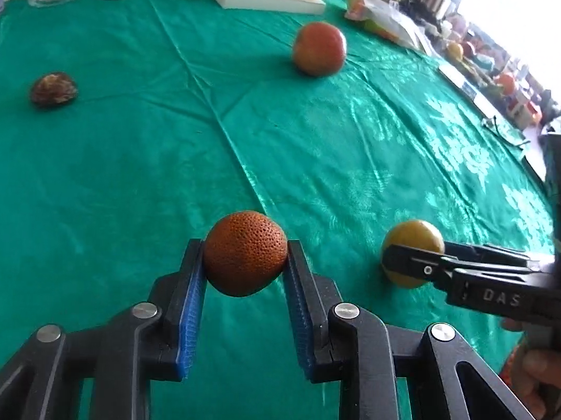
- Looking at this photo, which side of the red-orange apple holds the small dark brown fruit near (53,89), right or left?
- left
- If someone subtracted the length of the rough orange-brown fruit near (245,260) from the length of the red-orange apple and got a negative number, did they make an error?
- yes
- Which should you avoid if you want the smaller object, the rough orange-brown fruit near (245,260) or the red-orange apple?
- the red-orange apple
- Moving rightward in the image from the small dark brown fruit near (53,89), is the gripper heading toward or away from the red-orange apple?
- toward
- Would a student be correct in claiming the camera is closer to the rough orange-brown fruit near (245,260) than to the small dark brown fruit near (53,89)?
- yes
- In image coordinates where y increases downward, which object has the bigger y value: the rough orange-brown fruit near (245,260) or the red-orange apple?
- the rough orange-brown fruit
